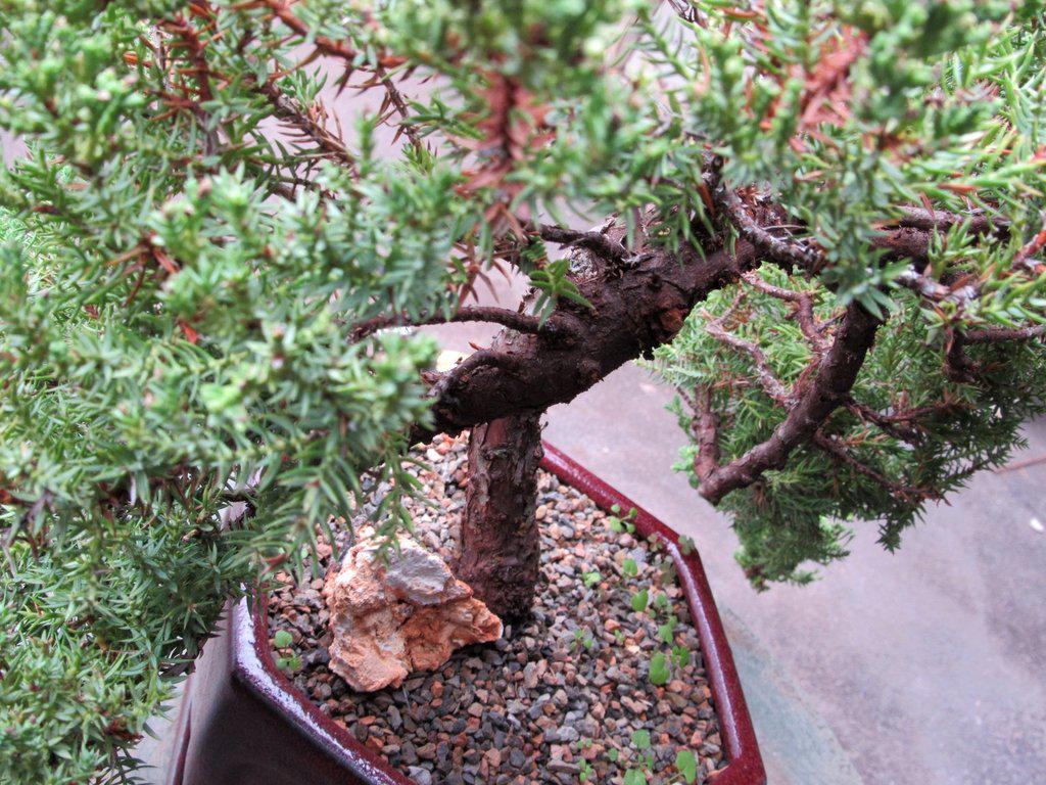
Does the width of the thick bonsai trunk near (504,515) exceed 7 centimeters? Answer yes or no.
no
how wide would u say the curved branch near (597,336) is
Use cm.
2.6 centimeters
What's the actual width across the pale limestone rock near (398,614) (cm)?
6.5 centimeters
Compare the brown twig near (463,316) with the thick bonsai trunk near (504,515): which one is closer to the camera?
the brown twig
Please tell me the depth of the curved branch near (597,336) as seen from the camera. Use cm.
44.7 centimeters
